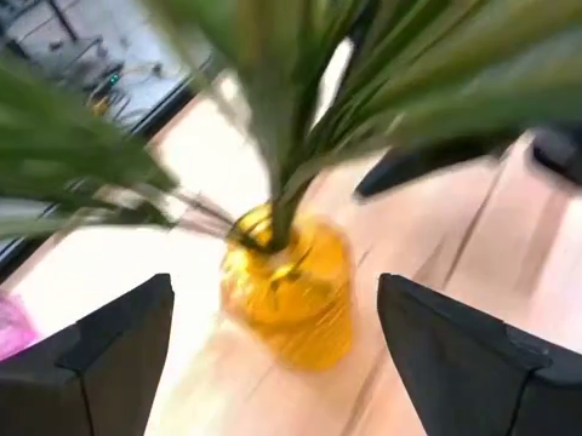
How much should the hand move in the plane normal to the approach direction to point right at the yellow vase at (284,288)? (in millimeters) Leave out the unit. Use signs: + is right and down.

+10, +39

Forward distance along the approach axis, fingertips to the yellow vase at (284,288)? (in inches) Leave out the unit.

2.7

